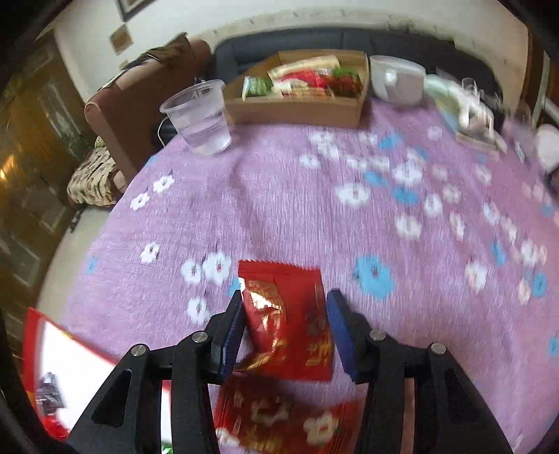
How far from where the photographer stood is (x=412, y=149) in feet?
0.59

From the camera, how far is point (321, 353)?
10.1 centimetres

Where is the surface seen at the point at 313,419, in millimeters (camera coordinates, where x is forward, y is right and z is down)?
(84, 15, 95)

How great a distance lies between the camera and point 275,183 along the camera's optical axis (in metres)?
0.18

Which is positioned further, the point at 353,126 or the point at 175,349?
the point at 353,126

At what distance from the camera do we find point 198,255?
15.2 cm

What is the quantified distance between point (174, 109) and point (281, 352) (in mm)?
230

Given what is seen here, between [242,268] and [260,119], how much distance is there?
19.6cm

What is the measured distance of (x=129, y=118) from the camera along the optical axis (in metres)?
0.73

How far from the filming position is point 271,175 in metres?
0.18

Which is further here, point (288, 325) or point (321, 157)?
point (321, 157)

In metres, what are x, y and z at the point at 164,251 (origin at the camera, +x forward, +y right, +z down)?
(0.158, -0.099, 0.009)

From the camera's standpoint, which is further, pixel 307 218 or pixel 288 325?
pixel 307 218

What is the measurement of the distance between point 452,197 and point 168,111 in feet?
0.94

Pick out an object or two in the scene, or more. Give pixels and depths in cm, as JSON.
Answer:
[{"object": "red packet", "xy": [300, 314], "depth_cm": 10.9}, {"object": "white cup", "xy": [398, 80], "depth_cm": 19.2}, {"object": "purple flowered tablecloth", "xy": [280, 196], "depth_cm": 17.0}]

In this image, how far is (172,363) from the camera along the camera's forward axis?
0.215ft

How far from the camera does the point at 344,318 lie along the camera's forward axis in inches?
3.57

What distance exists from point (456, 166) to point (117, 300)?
0.35 metres
